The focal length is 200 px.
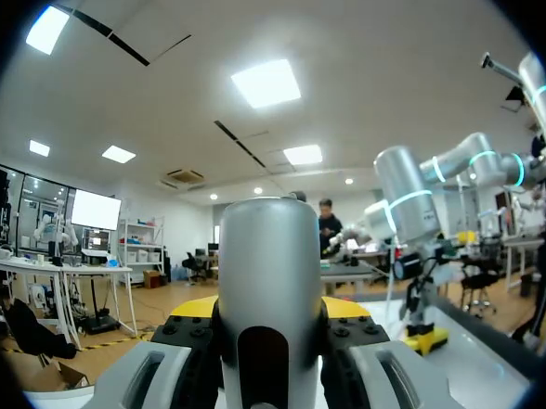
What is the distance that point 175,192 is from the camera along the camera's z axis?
16.407 ft

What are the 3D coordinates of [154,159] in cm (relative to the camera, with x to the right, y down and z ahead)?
(-226.0, -89.8, 321.5)

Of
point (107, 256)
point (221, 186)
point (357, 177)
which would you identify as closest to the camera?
point (107, 256)

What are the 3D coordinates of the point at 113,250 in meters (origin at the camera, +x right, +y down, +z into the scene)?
(-3.747, 1.030, 3.405)

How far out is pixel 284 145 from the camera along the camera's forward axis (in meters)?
3.180

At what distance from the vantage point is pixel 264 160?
372.0cm

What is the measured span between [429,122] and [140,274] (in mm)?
6421

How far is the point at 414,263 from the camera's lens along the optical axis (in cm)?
26.1

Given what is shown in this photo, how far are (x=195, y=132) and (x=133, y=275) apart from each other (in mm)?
3473

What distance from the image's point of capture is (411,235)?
0.916 feet

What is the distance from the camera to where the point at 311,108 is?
2.273 metres

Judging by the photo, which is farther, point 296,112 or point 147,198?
point 147,198

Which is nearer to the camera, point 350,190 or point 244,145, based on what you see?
point 244,145

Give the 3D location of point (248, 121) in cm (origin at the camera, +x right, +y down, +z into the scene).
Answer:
(-33.4, -114.3, 250.5)

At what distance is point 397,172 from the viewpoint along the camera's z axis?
1.039 ft

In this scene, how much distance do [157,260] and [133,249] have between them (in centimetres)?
68.6

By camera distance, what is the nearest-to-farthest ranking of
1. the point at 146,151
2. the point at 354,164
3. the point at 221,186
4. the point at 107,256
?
the point at 107,256, the point at 146,151, the point at 354,164, the point at 221,186

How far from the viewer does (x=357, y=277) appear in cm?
142.9

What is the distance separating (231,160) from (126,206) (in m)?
2.834

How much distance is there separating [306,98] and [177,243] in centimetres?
473.8

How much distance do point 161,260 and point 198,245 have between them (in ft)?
4.645

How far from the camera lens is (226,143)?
3.015 metres

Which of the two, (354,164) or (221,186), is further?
(221,186)
